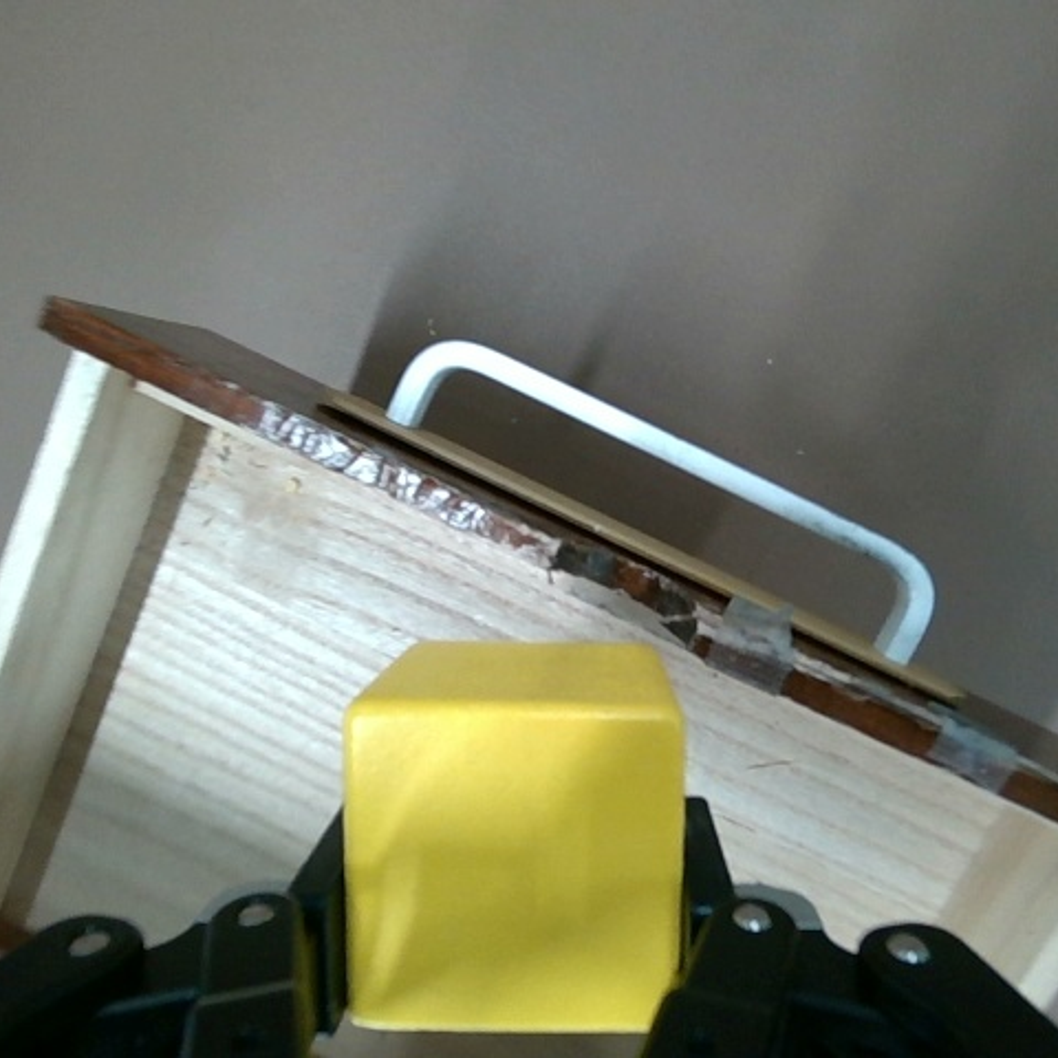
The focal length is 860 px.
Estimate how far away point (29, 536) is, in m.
0.242
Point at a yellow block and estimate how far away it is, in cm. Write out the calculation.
Location: (519, 834)
Edges: (344, 837), (684, 837)
Size in the image = 684 - 344 = 340 px
True size: about 5.0 cm
Depth = focal length * true size / size in the image = 860 * 5.0 / 340 = 12.6 cm
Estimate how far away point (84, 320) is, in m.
0.213
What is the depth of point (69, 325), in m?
0.213
